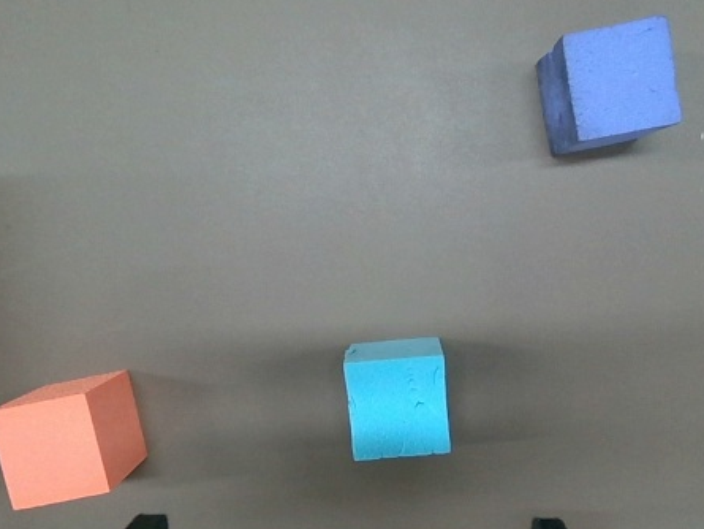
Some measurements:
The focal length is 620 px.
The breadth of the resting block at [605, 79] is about 0.077 m.
